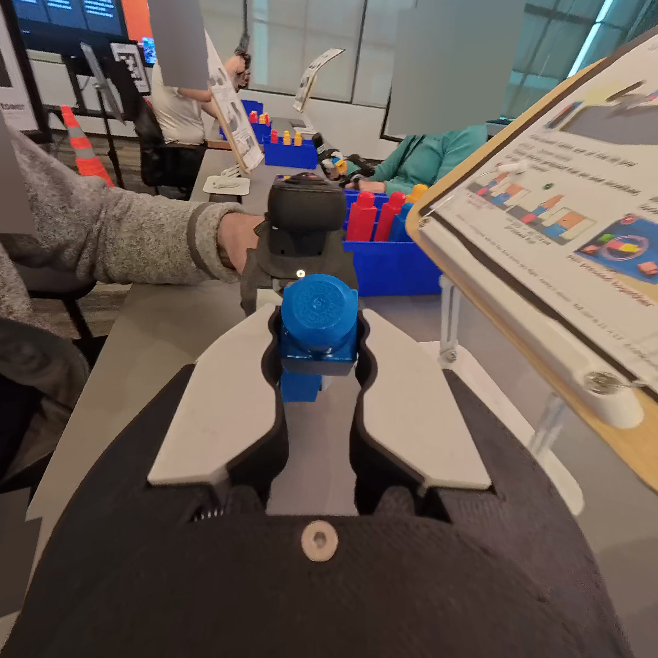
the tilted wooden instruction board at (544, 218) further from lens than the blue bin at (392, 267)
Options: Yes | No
No
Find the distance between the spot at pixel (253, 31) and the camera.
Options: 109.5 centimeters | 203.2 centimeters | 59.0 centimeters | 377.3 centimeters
377.3 centimeters
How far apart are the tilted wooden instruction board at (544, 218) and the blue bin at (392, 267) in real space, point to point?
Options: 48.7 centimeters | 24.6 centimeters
24.6 centimeters
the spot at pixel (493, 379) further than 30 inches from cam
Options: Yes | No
No
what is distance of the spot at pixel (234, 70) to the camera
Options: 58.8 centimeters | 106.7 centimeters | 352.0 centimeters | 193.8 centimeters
193.8 centimeters
